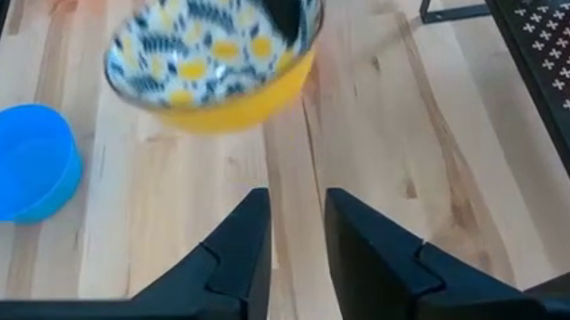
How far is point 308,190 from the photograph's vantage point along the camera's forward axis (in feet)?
1.321

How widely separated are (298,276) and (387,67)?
0.235 metres

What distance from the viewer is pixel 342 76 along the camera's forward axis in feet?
1.495

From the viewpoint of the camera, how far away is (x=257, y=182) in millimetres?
409

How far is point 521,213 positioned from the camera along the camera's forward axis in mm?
380

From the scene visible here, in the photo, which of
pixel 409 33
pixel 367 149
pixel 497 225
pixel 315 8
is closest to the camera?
pixel 315 8

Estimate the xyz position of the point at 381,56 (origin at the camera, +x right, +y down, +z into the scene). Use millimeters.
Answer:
(104, -111, 463)

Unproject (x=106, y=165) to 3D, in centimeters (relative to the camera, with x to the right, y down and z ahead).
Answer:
(-18.0, 0.5, 42.9)

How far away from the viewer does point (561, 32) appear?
295mm

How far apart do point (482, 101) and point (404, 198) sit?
0.436 feet

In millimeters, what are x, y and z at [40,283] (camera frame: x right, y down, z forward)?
(-219, 110, 380)

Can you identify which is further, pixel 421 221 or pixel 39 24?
pixel 39 24

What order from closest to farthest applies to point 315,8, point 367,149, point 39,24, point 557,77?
point 315,8
point 557,77
point 367,149
point 39,24

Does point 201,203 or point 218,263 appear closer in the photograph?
point 218,263

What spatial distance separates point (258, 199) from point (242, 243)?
0.023m

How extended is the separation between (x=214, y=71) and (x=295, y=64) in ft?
0.224

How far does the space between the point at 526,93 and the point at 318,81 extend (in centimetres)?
20.5

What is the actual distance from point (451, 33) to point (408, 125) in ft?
0.420

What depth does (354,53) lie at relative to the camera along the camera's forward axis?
18.41 inches

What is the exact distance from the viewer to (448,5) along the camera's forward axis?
1.601 feet

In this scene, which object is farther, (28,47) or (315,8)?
(28,47)

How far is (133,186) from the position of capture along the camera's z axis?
0.416 m

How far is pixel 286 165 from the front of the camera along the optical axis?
416 mm
